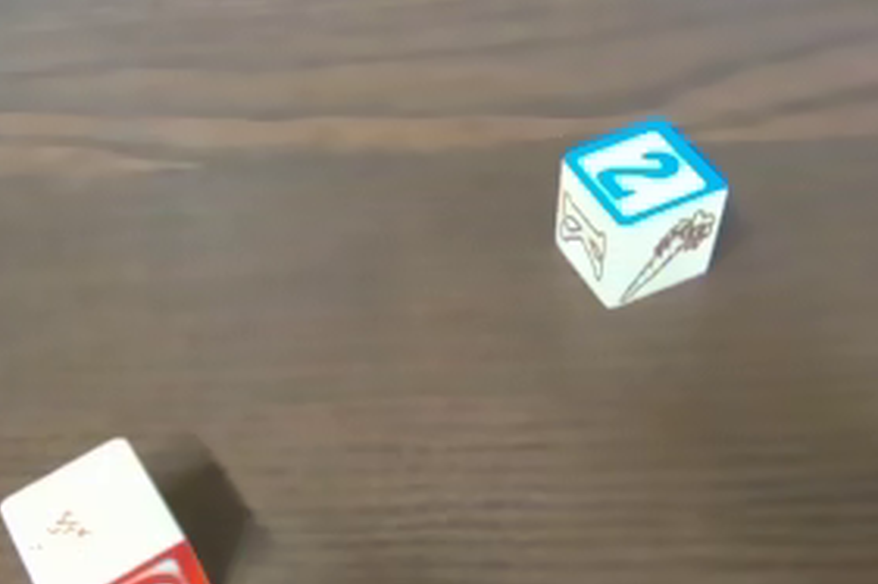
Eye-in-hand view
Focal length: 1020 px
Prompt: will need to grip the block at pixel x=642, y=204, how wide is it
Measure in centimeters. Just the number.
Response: 4.1

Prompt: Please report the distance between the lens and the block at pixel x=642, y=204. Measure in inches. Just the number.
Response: 9.3

